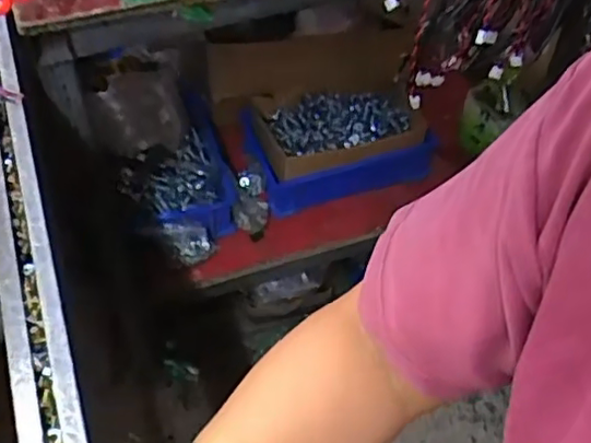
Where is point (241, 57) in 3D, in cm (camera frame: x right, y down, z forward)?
(-8.9, -27.1, 114.7)

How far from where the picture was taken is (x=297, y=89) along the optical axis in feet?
3.978

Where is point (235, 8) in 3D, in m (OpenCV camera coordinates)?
(-0.063, -0.224, 0.727)

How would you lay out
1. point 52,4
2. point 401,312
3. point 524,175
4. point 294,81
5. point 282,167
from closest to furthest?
point 524,175 → point 401,312 → point 52,4 → point 282,167 → point 294,81

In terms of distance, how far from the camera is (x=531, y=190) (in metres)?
0.259

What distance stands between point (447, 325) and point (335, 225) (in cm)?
81.0

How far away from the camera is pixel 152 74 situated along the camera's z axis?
3.457 feet

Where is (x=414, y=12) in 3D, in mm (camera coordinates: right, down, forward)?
(203, -356, 1186)

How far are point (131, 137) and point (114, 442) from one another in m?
0.530

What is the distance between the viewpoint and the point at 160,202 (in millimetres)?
1074

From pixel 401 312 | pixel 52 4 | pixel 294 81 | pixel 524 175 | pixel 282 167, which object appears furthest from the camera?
pixel 294 81

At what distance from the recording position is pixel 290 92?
1.206 m

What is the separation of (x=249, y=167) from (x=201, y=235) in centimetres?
16.9

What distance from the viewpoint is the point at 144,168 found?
1100 mm

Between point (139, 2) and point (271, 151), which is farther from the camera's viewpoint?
point (271, 151)

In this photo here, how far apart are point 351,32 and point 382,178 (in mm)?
250

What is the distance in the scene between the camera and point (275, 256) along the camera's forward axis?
1097mm

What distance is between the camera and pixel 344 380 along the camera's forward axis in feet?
1.176

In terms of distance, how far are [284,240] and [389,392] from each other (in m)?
0.746

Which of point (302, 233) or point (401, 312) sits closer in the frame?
point (401, 312)

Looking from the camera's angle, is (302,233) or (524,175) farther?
(302,233)

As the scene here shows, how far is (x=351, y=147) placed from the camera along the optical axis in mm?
1096

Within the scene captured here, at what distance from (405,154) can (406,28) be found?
0.226 m
